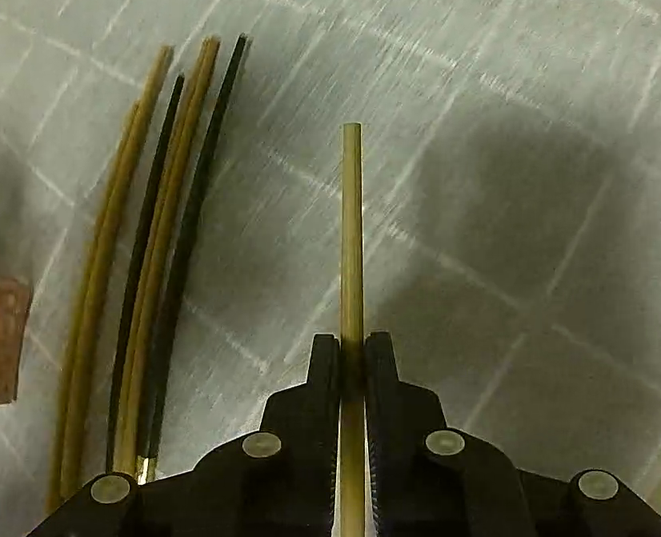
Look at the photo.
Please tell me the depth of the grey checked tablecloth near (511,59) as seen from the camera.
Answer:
~18.3 cm.
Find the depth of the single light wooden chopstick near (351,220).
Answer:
~13.7 cm.
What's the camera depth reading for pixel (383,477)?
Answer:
~7.8 cm.
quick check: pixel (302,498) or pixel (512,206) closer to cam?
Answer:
Pixel (302,498).
